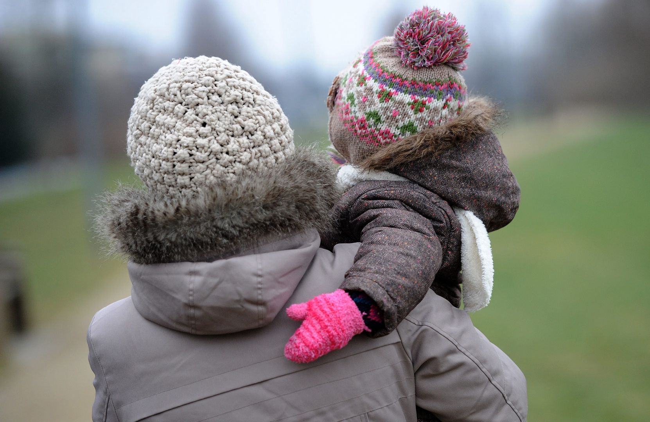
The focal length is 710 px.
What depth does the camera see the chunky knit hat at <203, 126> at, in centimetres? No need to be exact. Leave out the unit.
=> 86
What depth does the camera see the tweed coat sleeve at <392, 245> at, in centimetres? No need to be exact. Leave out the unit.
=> 88
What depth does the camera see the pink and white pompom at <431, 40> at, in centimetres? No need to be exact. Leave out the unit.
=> 99
